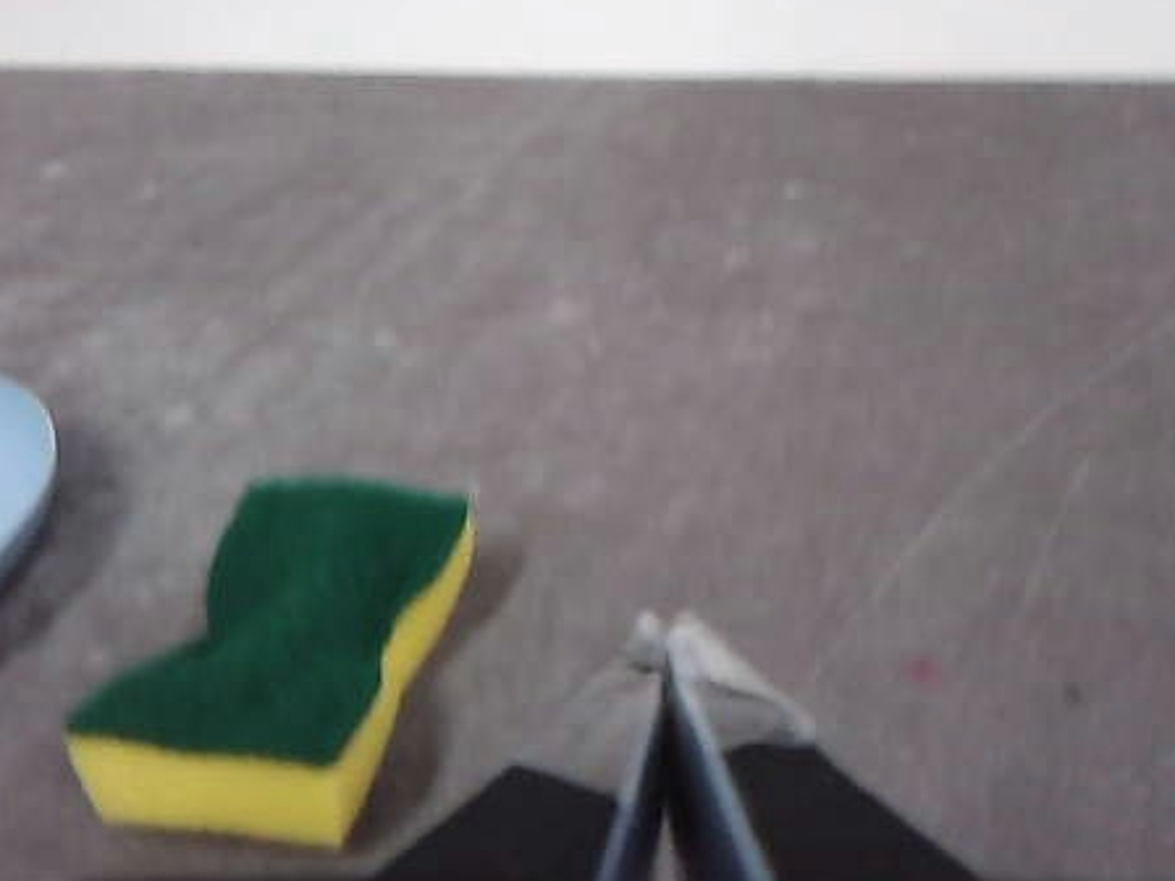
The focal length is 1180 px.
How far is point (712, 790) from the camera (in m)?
0.098
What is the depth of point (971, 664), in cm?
31.5
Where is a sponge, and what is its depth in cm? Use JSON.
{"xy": [287, 651], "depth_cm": 28.7}
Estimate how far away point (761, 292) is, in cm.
50.7
